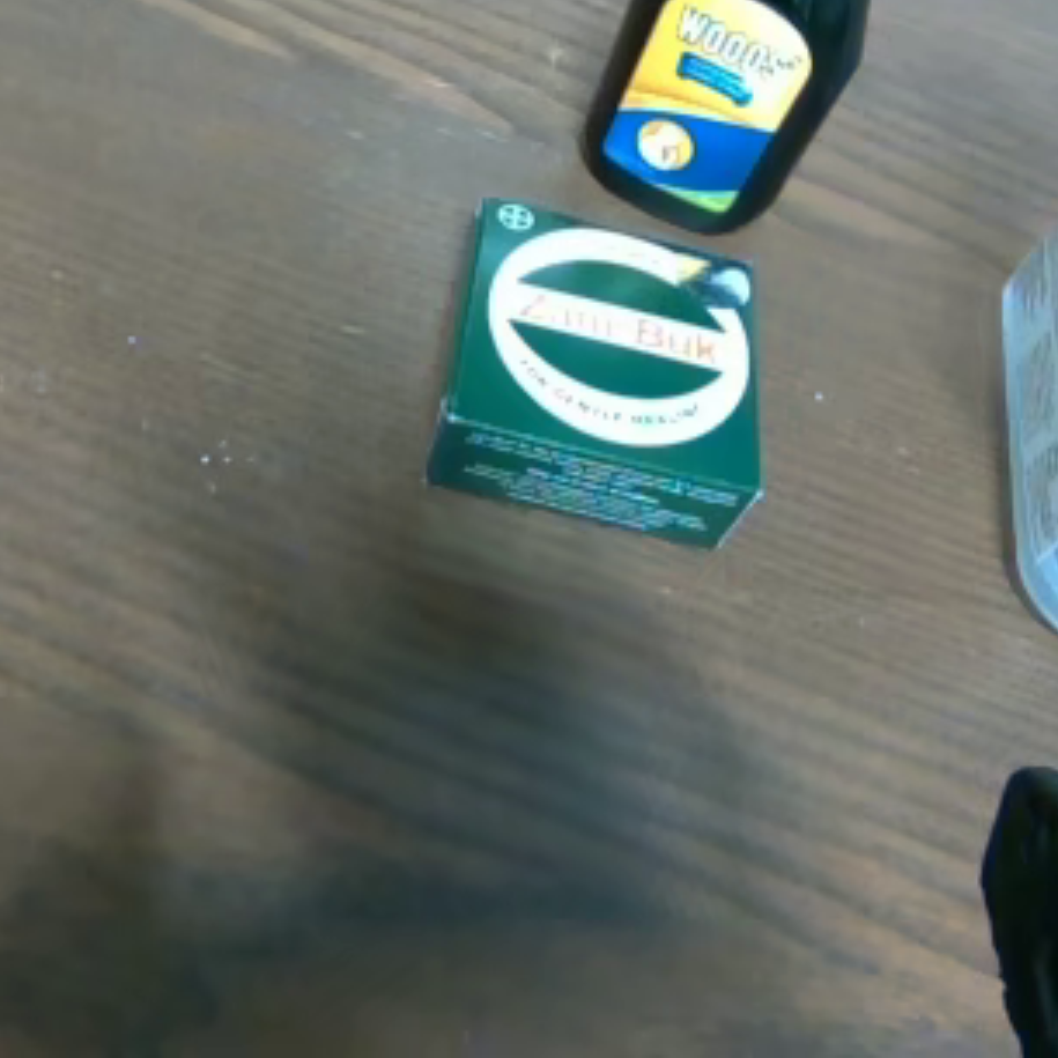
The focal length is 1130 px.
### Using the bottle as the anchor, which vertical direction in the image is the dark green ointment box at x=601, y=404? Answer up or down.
Down.

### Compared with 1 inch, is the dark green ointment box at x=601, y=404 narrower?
No.

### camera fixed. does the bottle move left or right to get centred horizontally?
Left.

